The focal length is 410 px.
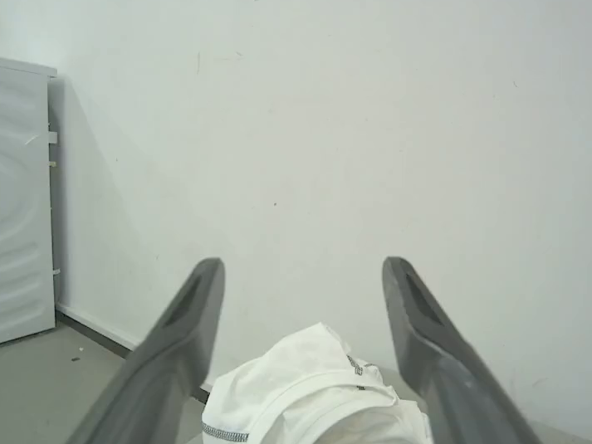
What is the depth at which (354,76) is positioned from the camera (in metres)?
0.750

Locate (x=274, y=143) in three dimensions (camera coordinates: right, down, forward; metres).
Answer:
(-0.046, -0.167, 0.882)

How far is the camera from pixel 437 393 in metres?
0.070

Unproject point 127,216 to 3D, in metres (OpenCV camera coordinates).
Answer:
(-0.498, -0.017, 1.243)

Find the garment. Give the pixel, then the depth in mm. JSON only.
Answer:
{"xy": [311, 412], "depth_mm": 385}

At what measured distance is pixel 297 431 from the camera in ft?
1.244

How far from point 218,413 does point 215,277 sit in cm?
35.9

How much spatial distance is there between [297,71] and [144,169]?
1.878 feet

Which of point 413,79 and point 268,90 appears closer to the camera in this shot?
point 413,79

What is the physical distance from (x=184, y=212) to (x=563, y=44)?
2.895 feet

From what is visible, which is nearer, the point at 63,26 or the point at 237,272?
the point at 237,272

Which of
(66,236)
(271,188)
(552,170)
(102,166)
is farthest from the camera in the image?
(66,236)

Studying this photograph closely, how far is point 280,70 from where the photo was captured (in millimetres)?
848

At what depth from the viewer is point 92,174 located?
133.3 centimetres

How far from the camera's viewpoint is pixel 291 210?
0.879m

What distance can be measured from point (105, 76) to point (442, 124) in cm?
101.2

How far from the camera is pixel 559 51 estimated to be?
557 mm

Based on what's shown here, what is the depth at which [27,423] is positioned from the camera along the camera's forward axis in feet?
3.403
